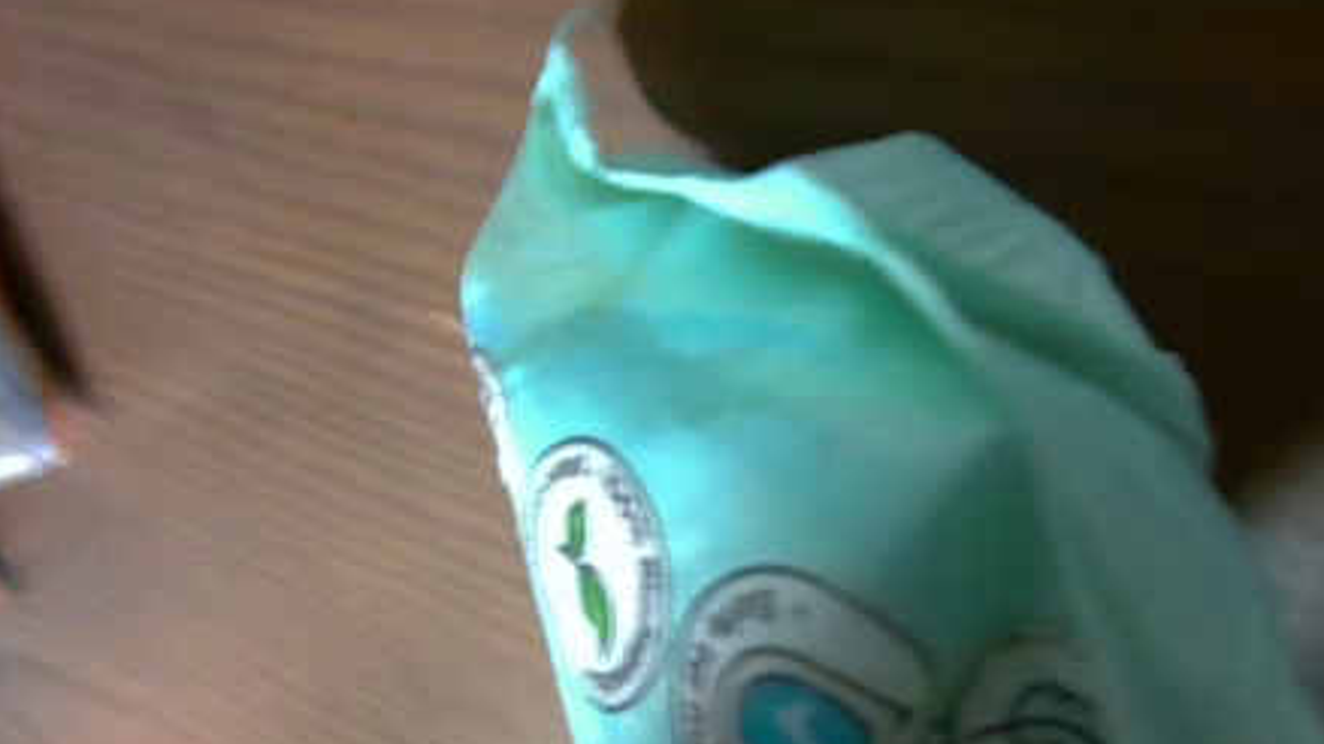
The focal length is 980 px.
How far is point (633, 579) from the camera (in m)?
0.063
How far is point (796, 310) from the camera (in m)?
0.064
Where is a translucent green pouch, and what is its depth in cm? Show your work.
Pixel: (941, 715)
Opposite edges: (563, 691), (1204, 481)
Span in the image = sqrt((1204 - 563)^2 + (691 - 481)^2) = 675 px
True span: about 4.5 cm
Distance = focal length * true span / span in the image = 980 * 4.5 / 675 = 6.5 cm
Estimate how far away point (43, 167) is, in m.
0.127
